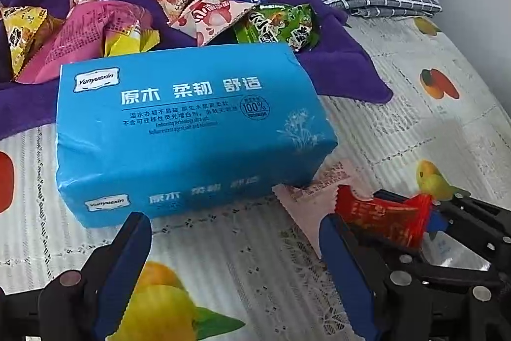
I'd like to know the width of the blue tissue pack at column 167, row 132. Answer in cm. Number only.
9.8
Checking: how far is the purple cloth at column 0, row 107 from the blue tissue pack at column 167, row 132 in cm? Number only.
13.8
